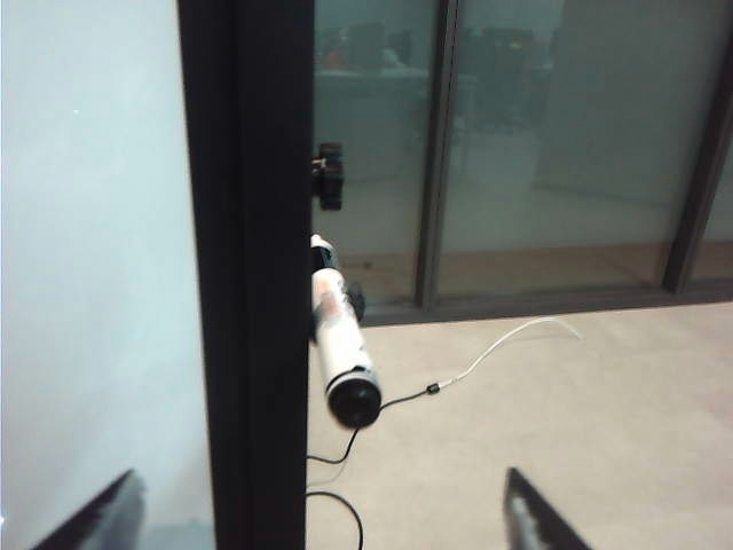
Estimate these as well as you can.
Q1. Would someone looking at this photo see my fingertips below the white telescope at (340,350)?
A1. yes

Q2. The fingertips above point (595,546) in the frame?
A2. yes

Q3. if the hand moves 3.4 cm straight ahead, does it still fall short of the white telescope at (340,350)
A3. yes

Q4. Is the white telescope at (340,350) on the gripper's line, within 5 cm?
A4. yes

